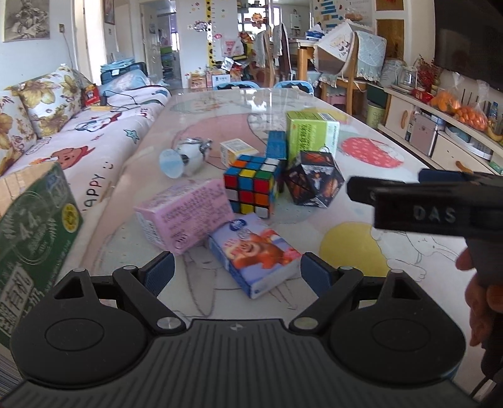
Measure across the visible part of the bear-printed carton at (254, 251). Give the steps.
Real size ≈ 7.1 cm
Endpoints: (229, 222), (281, 283)
Size in the image = √((281 − 229)² + (283 − 222)²) = 80 px
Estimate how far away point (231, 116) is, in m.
0.591
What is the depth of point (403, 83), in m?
1.279
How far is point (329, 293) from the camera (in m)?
0.073
